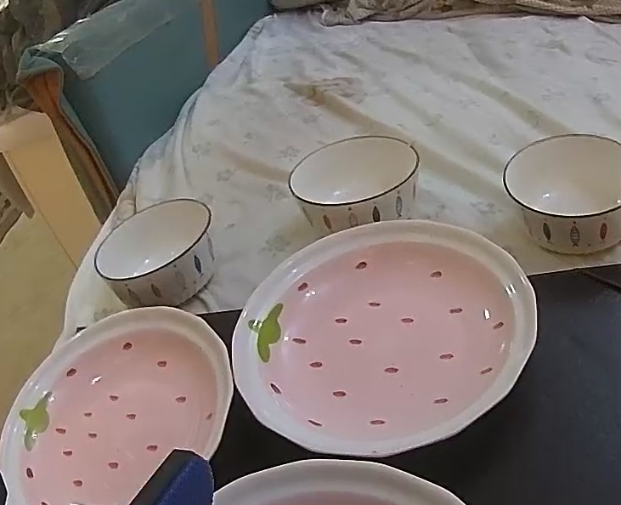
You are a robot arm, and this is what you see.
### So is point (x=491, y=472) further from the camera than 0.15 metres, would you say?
Yes.

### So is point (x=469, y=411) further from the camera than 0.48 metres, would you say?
No.

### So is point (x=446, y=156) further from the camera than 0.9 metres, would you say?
No.

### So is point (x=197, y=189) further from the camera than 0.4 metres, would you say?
Yes.

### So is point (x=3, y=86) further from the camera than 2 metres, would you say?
No.

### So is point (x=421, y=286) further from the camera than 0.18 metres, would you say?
Yes.

